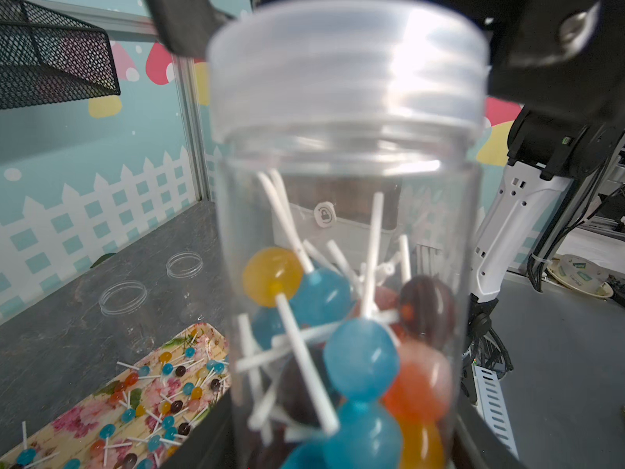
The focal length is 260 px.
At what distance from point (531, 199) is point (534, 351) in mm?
366

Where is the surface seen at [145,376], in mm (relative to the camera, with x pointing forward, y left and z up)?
(428, 247, -199)

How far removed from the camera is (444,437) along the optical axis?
61 mm

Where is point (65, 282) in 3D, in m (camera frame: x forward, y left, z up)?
(0.619, 0.518, -0.094)

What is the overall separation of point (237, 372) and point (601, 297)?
945 millimetres

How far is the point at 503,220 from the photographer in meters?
0.325

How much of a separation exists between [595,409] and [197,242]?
34.35 inches

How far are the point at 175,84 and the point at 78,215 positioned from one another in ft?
1.289

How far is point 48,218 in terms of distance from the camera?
1.868 ft

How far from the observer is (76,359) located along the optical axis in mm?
457

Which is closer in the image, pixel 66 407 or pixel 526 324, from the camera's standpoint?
pixel 66 407

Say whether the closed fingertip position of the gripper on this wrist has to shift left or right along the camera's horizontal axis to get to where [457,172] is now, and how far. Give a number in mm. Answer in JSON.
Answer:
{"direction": "right", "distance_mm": 22}

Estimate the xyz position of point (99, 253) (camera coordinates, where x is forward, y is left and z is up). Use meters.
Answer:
(0.674, 0.493, -0.041)

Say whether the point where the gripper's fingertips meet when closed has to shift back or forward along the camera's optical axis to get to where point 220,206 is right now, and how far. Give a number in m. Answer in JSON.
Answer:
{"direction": "back", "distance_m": 0.032}

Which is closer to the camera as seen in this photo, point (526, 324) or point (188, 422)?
point (188, 422)

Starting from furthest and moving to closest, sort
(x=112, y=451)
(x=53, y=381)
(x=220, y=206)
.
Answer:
(x=53, y=381)
(x=112, y=451)
(x=220, y=206)

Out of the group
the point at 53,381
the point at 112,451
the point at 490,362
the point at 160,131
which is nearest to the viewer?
the point at 112,451

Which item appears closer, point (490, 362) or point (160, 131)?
point (490, 362)

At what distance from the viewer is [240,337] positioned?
0.219 ft

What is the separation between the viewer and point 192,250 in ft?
2.242

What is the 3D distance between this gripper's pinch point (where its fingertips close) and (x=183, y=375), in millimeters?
423

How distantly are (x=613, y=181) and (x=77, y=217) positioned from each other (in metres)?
1.176

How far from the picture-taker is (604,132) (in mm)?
256

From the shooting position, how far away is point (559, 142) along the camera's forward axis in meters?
0.276

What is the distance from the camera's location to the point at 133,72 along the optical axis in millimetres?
646

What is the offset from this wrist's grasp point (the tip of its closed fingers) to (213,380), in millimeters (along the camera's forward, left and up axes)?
(327, 158, -159)

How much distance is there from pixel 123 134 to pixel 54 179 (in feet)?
0.546
